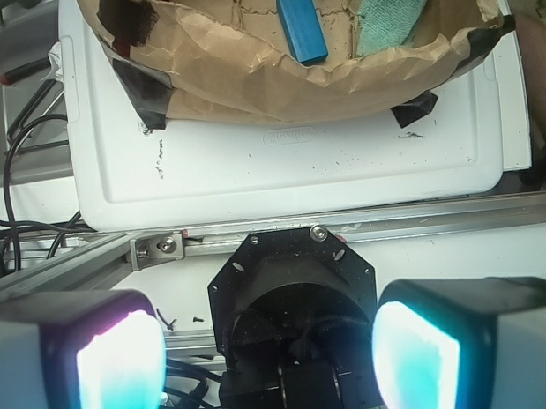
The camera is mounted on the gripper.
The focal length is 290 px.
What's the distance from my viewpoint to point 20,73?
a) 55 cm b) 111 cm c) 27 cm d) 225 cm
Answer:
c
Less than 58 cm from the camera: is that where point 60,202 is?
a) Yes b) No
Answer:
a
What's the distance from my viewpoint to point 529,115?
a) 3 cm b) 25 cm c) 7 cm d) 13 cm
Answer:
b
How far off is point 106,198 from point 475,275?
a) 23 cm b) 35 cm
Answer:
b
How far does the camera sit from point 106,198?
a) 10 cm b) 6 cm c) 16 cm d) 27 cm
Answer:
d
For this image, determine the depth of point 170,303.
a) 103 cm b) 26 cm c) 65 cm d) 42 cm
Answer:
b
